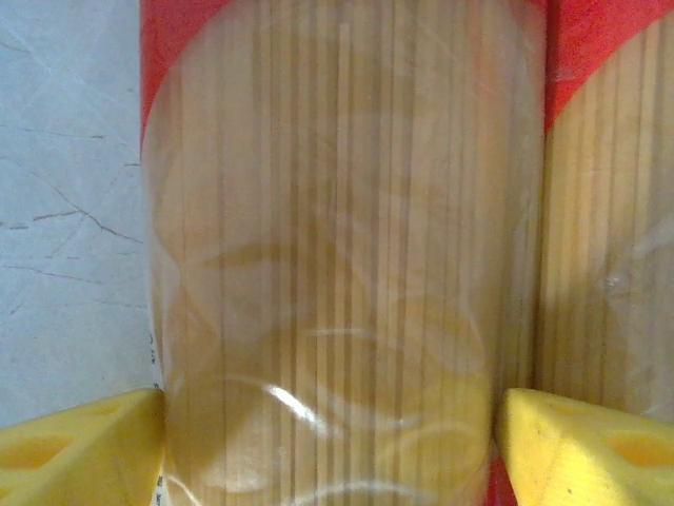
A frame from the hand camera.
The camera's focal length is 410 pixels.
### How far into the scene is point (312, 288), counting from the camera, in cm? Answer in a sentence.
Measured from the camera, point (312, 288) is 7.7 centimetres away.

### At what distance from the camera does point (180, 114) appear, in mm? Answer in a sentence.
The estimated depth of point (180, 114) from the camera is 75 millimetres.

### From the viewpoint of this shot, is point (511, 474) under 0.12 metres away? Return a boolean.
True

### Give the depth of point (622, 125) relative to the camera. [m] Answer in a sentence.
Along the camera's viewing axis, point (622, 125) is 0.078 metres out.

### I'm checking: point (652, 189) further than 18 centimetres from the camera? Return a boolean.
False

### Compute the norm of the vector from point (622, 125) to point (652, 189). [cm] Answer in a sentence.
Taking depth into account, point (622, 125) and point (652, 189) are 1.3 centimetres apart.

